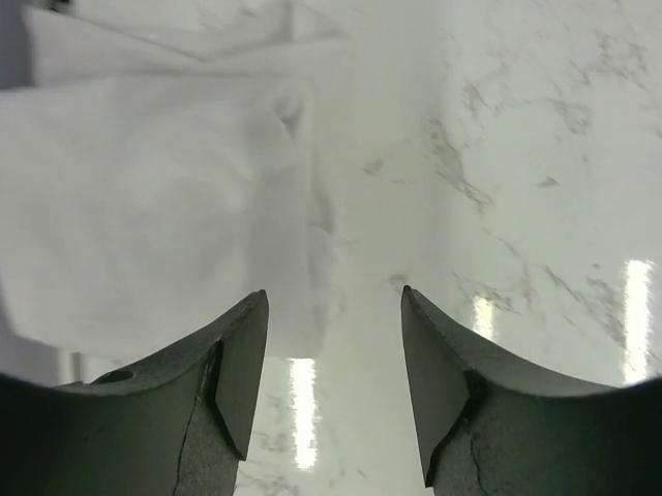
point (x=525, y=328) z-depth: 26.0 cm
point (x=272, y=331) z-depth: 25.8 cm
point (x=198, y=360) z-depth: 8.4 cm
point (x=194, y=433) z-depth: 7.4 cm
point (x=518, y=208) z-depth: 25.4 cm
